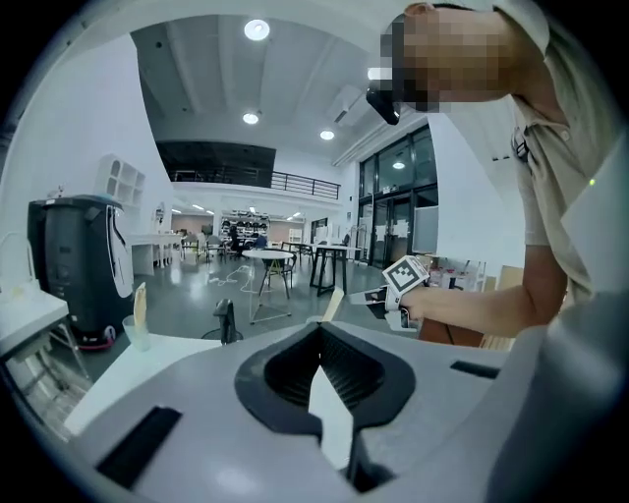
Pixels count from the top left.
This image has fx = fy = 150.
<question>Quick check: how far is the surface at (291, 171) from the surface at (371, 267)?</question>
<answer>about 5.45 meters</answer>
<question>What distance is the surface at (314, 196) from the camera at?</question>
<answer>about 6.57 meters</answer>
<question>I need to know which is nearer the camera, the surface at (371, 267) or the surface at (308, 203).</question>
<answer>the surface at (371, 267)</answer>
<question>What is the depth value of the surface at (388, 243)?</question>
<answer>about 4.77 meters</answer>
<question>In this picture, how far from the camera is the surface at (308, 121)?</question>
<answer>about 5.09 meters</answer>
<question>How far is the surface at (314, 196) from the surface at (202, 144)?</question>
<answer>about 5.84 meters</answer>
